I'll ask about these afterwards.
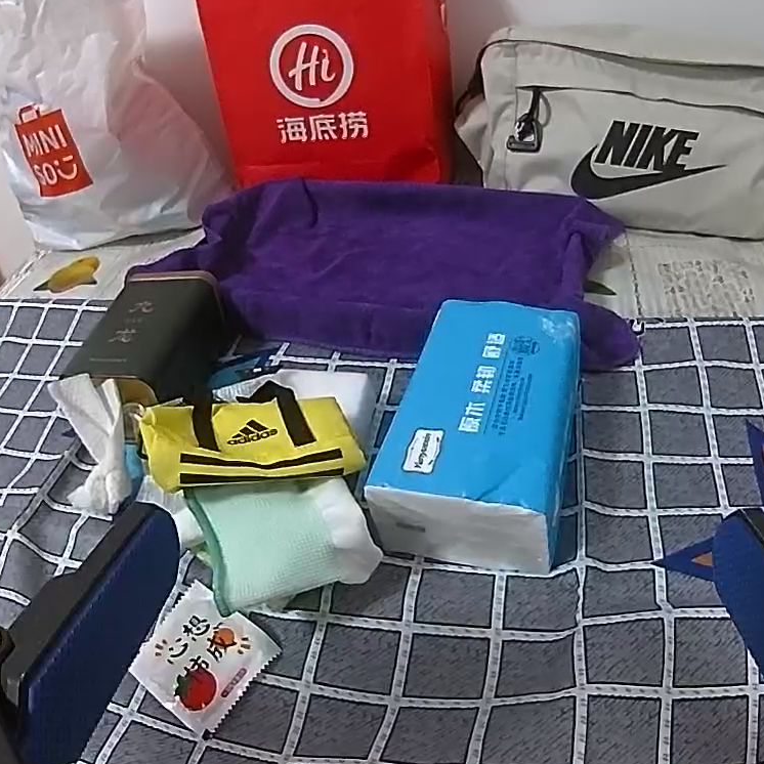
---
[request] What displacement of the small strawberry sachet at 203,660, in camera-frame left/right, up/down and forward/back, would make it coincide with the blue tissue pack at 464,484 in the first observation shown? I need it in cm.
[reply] 12.7 cm right / 9.1 cm up / 2.1 cm forward
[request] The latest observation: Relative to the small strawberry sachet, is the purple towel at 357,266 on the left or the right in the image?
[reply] Right
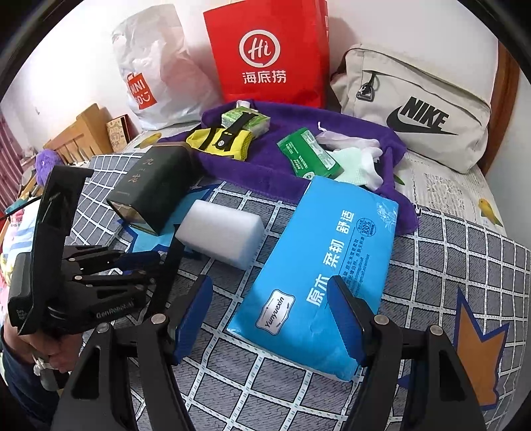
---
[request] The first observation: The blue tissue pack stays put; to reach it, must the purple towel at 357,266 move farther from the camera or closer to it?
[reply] Closer
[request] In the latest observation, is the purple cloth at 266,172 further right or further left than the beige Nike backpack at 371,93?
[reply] Left
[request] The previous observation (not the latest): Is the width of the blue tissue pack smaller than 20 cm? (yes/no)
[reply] Yes
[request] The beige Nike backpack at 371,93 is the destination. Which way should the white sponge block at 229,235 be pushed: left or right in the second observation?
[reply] Right
